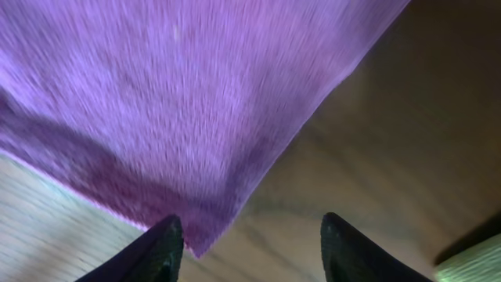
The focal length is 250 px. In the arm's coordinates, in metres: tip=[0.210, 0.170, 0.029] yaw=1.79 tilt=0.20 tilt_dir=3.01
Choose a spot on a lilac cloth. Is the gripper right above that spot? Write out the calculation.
Lilac cloth: pixel (162, 91)
Where the gripper would land: (242, 185)
Offset right in the image ≈ -0.038 m
Offset up in the image ≈ 0.049 m
Image right, in the arm's axes = (cos(yaw), sin(yaw)) = (cos(1.79), sin(1.79)) = (-0.217, 0.976)
Image up, in the arm's axes = (-sin(yaw), cos(yaw)) = (-0.976, -0.217)
Move = offset right * image right + offset up * image up = -0.038 * (-0.217, 0.976) + 0.049 * (-0.976, -0.217) = (-0.040, -0.048) m
New position = tip + move = (0.210, 0.170) + (-0.040, -0.048) = (0.170, 0.122) m
Distance to move = sqrt((-0.040)^2 + (-0.048)^2) = 0.062 m
Lined up (within 0.02 m)? 0.062 >= 0.02, so no
